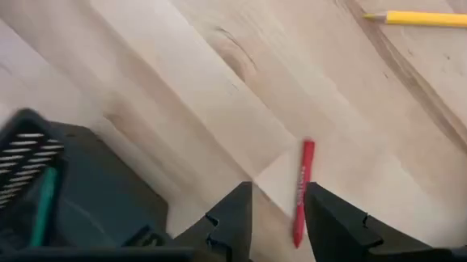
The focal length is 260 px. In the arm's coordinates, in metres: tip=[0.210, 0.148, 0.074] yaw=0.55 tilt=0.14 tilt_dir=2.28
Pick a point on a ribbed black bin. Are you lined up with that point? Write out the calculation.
Ribbed black bin: at (48, 173)
Where the gripper would land: (272, 144)
Error right in the picture ≈ -0.166 m
Error up in the picture ≈ -0.020 m
Picture right, in the arm's axes = (cos(yaw), sin(yaw)) = (cos(0.55), sin(0.55)) = (0.853, 0.523)
Picture up, in the arm's axes = (-sin(yaw), cos(yaw)) = (-0.523, 0.853)
Move = error right * picture right + error up * picture up = -0.166 * (0.853, 0.523) + (-0.020) * (-0.523, 0.853) = (-0.131, -0.104) m
Target = tip + move = (0.210, 0.148) + (-0.131, -0.104) = (0.079, 0.044) m
Length of the move = sqrt((-0.131)^2 + (-0.104)^2) = 0.167 m
Lined up (within 0.02 m)? 0.167 >= 0.02, so no
